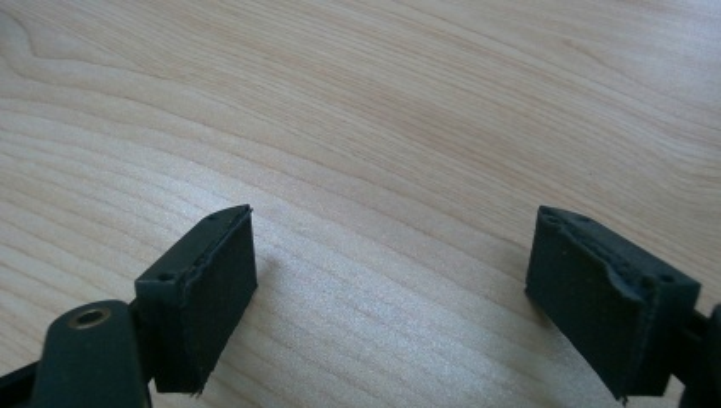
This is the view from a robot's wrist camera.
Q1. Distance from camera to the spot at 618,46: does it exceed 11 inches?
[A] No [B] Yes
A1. A

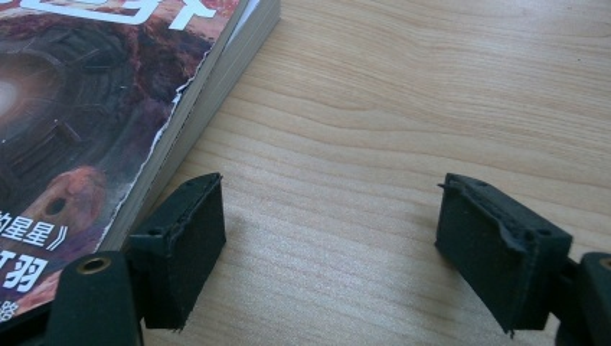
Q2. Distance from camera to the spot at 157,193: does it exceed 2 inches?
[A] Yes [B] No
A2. A

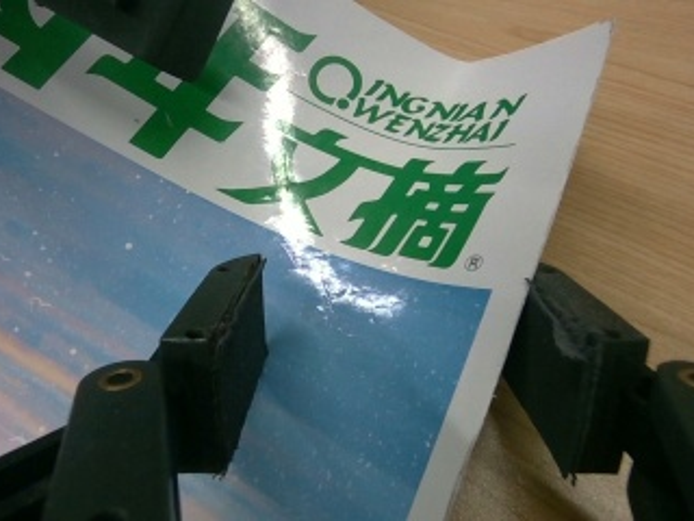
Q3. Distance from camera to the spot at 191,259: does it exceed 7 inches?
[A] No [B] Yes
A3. A

